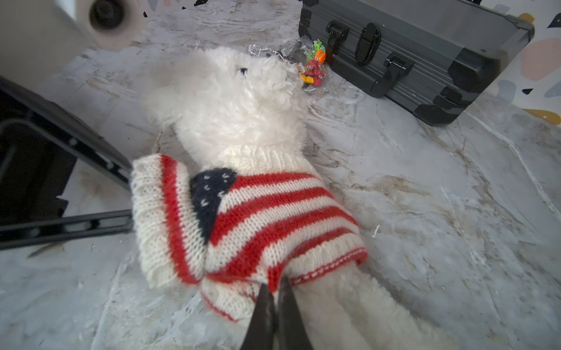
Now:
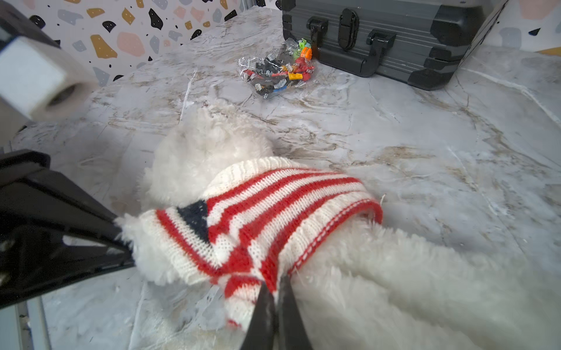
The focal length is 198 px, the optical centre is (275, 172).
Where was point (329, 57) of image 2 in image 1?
[342, 67]
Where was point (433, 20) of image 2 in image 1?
[453, 61]
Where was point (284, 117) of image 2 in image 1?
hidden
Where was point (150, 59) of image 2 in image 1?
[144, 15]
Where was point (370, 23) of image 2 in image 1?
[391, 45]
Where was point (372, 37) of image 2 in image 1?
[391, 60]
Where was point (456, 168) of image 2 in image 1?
[446, 210]
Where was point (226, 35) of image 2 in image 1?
[235, 11]
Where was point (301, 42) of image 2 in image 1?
[316, 43]
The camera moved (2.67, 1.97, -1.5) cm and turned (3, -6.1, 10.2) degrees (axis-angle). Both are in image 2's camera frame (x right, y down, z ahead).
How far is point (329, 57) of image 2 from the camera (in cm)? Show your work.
In image 1: (342, 67)
Lens distortion: small, but non-square pixels can throw off triangulation
Depth by eye ≈ 37.0 cm
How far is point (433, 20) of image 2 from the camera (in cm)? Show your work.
In image 1: (453, 61)
Lens distortion: small, but non-square pixels can throw off triangulation
Depth by eye ≈ 25.1 cm
